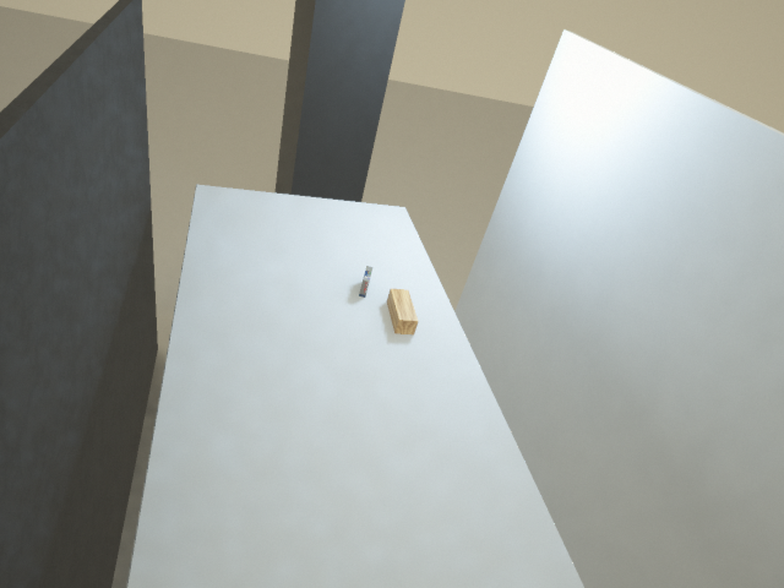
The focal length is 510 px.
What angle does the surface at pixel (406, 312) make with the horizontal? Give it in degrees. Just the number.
0

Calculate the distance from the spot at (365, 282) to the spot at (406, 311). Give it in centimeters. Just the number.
11.8

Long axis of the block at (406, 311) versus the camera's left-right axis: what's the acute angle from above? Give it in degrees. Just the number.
80

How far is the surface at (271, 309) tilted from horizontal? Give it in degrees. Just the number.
0

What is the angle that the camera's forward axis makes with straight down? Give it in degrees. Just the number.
55

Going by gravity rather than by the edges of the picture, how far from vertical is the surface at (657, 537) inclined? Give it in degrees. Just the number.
0

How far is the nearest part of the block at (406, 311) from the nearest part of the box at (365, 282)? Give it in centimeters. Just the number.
4.8

